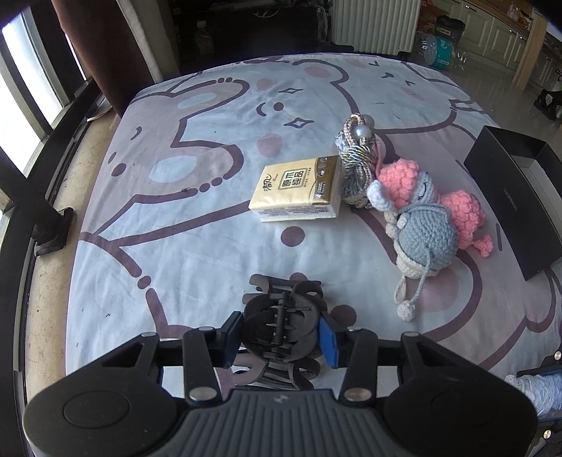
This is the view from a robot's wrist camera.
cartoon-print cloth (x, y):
[197, 253]
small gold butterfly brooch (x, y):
not found
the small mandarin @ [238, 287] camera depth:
not visible
